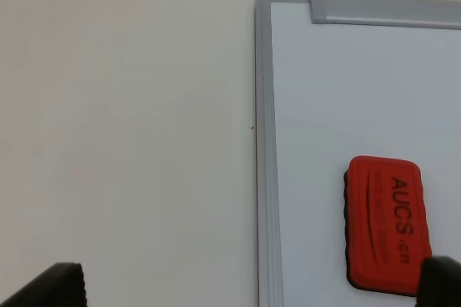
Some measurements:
| width of the eraser | 6.1 centimetres |
| the eraser camera range | 38.5 centimetres |
